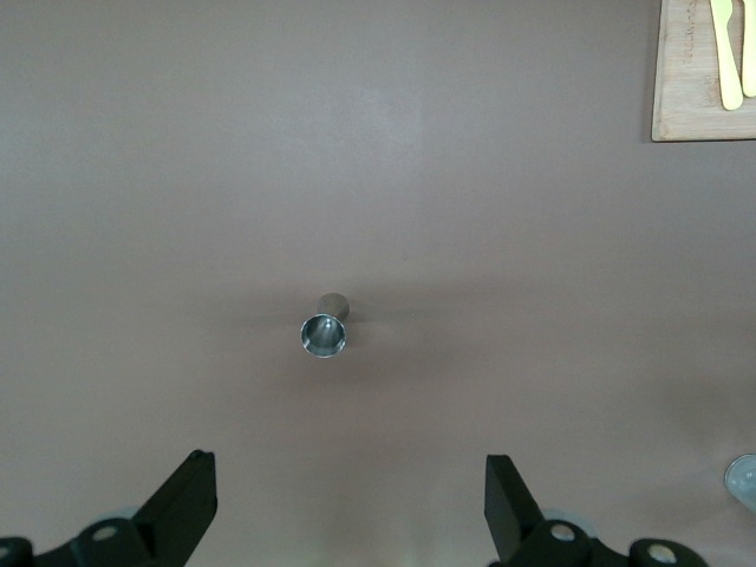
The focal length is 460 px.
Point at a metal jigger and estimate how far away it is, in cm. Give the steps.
Pixel: (324, 336)
Edges: (305, 323), (344, 327)
Size in the image = √((344 - 305)² + (327 - 323)²) = 39 px
Real size ≈ 4.2 cm
Distance = focal length × real size / size in the image = 460 × 4.2 / 39 = 49.5 cm
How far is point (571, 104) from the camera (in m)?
0.55
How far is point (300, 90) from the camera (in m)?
0.54
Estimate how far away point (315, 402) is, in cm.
62.3
